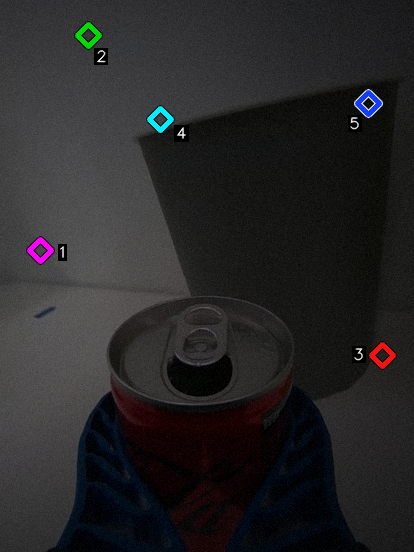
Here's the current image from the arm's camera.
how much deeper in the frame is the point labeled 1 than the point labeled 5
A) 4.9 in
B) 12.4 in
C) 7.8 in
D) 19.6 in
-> D) 19.6 in
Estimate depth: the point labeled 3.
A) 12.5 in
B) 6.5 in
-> A) 12.5 in
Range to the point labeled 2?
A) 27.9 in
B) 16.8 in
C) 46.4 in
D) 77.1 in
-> B) 16.8 in
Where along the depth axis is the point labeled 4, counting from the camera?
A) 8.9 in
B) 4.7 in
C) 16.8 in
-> C) 16.8 in
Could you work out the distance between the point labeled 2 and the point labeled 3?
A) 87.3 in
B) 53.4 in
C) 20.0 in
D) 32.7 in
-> C) 20.0 in
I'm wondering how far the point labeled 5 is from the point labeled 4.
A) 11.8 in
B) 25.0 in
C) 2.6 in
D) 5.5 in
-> A) 11.8 in
